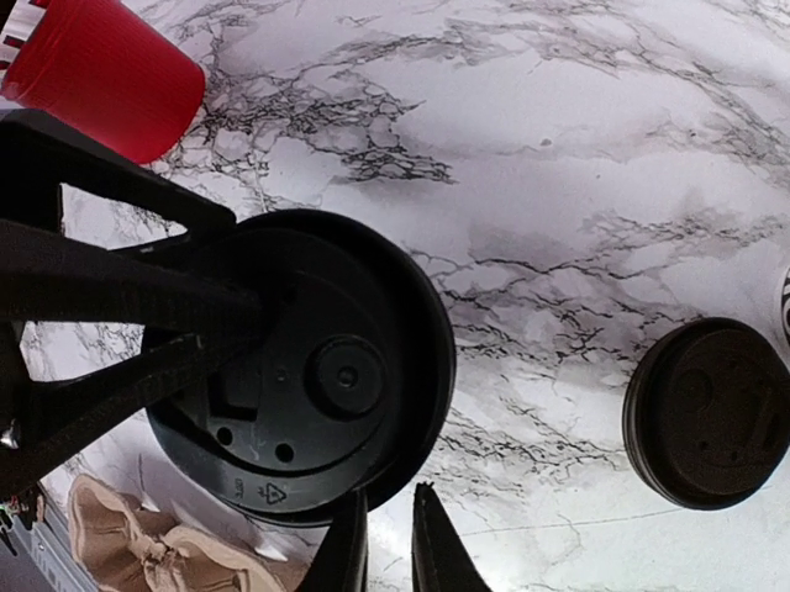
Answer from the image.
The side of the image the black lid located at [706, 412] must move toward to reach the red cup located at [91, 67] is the left.
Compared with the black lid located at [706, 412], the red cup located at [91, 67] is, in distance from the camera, farther.
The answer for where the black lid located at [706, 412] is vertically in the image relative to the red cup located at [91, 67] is down.
